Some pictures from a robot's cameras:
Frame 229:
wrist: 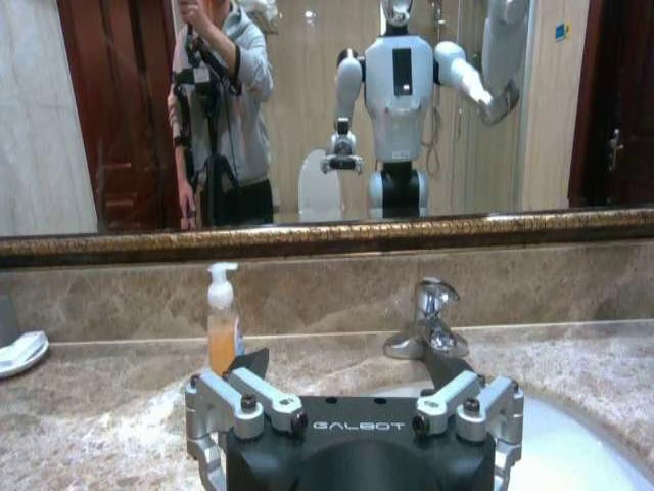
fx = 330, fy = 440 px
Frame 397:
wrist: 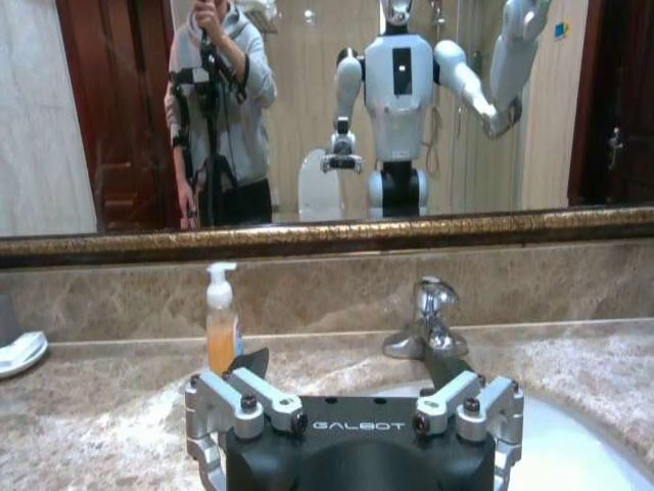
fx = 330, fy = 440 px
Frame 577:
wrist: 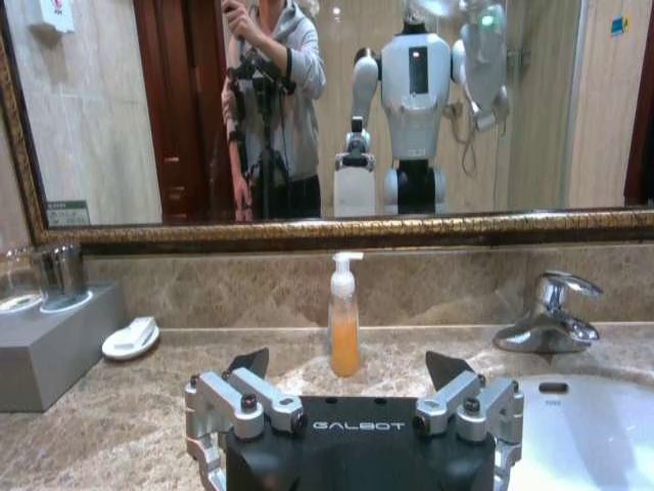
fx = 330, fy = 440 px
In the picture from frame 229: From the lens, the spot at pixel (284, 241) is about 57.1 cm away.
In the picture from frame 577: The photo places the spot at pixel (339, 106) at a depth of 261.9 cm.
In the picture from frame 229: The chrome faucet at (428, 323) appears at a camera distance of 49.8 cm.
